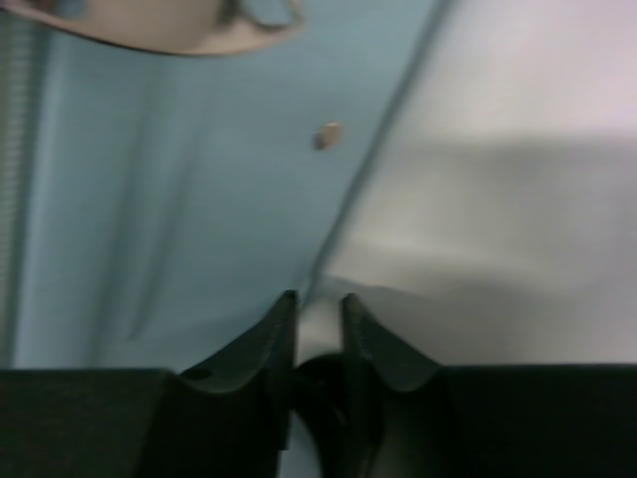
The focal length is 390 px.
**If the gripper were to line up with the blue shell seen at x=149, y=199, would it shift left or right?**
left

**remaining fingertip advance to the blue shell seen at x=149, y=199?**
about 2.0 centimetres

